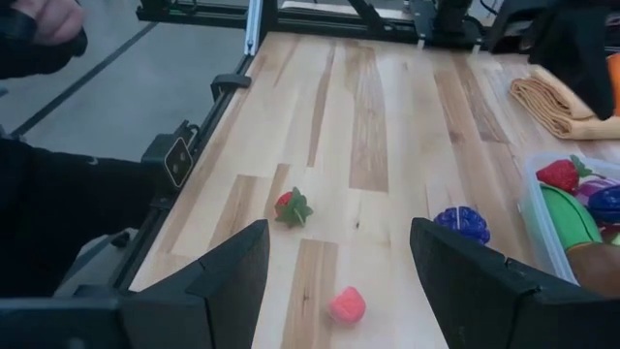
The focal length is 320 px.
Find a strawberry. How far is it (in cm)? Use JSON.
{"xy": [294, 209], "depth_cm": 31.0}
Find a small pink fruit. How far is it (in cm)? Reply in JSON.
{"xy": [347, 305], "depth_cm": 24.7}
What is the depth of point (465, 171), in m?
0.391
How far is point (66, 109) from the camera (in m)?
1.891
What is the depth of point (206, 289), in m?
0.061
